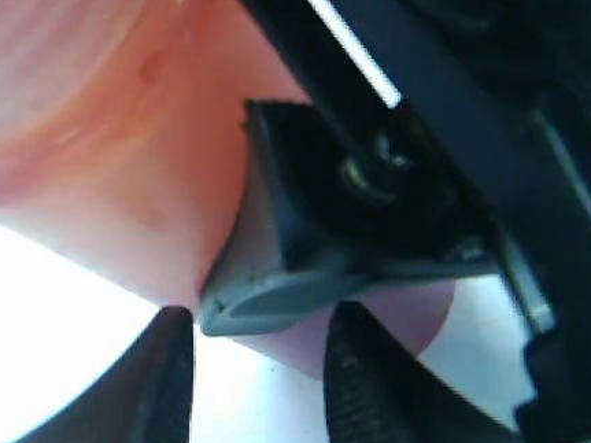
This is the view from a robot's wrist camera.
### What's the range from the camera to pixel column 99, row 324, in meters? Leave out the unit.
0.250

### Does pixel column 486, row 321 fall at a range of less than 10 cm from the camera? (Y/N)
N

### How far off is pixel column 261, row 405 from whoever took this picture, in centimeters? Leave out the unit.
21.6

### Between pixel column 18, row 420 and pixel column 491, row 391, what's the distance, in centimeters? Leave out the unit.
16.1

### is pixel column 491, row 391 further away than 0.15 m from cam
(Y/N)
Y

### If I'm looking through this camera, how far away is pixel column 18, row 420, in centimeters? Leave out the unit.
23.9

